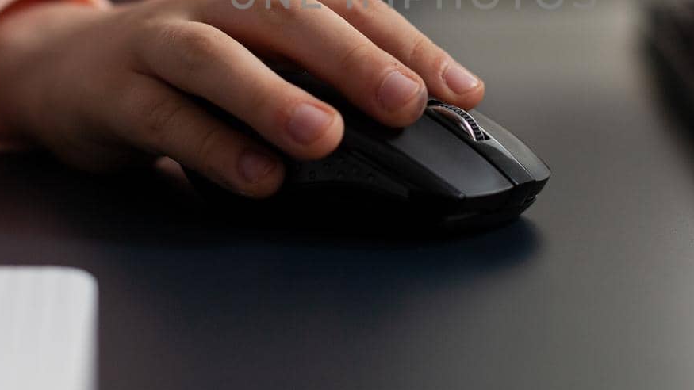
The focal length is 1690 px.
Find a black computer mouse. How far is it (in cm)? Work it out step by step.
Position in the image: (400, 172)
Opposite edges: (189, 179), (545, 166)
Apparent span = sqrt((545 - 189)**2 + (179 - 166)**2) = 356 px
True span ~ 9.0 cm
Distance from the camera = focal length * true span / apparent span = 1690 * 9.0 / 356 = 42.7 cm
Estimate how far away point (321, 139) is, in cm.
42.3
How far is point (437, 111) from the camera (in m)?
0.438
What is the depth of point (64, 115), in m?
0.473
